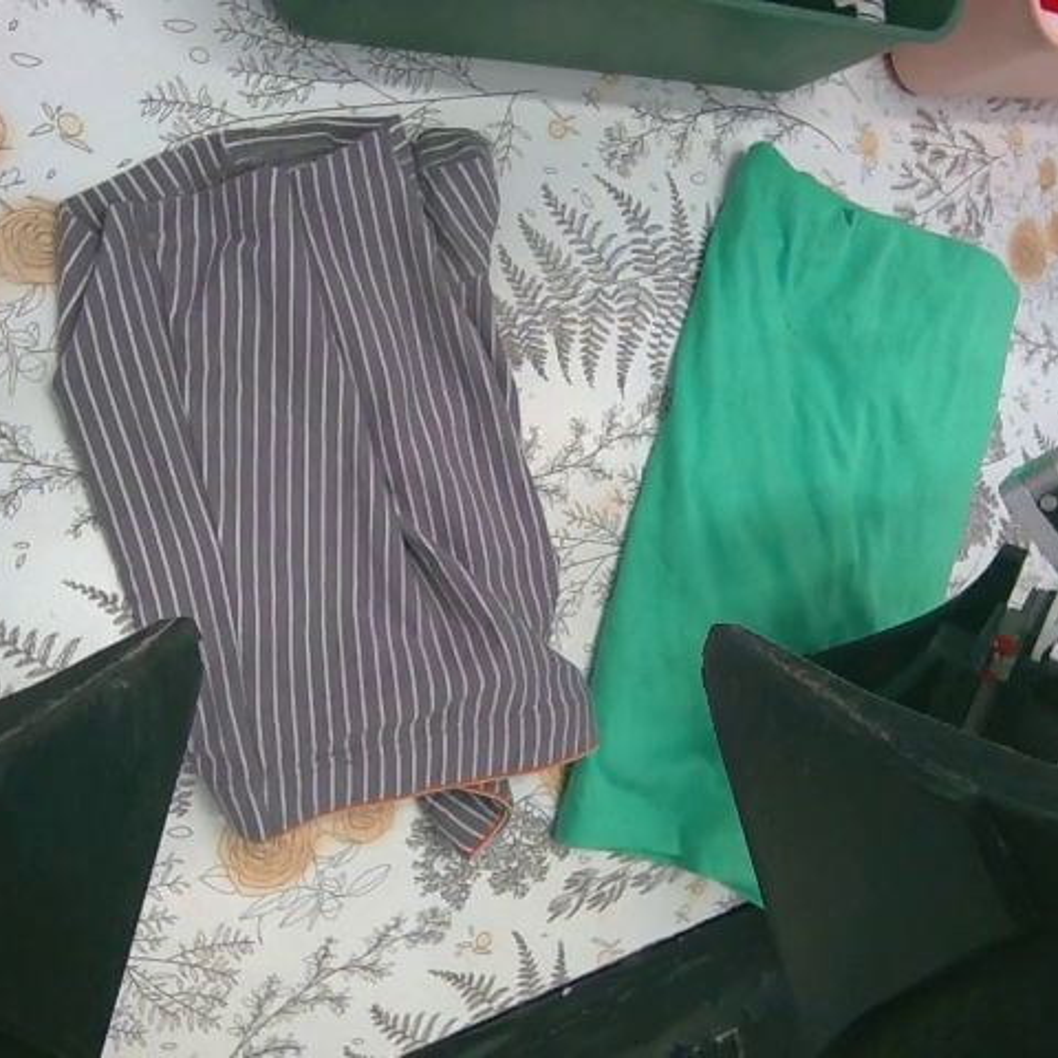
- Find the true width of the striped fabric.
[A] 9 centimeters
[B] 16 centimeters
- B
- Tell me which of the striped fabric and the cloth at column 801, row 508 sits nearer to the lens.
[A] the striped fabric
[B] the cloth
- A
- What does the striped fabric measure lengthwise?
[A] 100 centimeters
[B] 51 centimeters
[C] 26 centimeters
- C
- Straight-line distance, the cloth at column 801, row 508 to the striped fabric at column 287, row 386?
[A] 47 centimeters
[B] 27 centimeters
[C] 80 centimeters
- B
